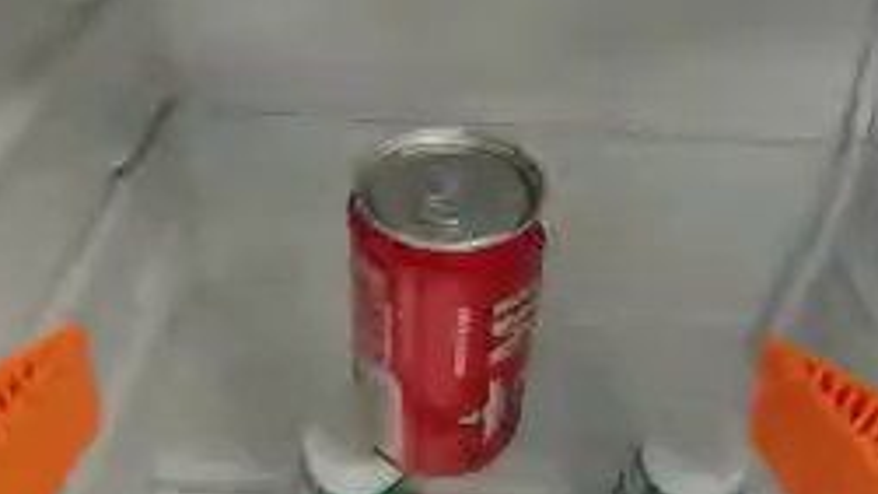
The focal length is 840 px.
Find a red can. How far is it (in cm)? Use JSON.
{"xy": [445, 204], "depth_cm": 24.1}
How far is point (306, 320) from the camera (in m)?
0.53
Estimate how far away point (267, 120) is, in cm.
45.9
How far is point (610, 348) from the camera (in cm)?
52.4
